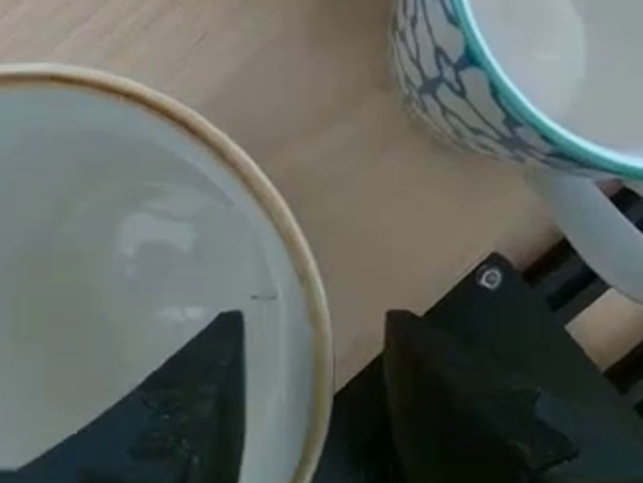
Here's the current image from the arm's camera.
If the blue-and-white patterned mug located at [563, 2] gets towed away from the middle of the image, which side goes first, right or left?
right
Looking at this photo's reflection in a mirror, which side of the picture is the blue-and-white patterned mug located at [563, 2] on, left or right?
left
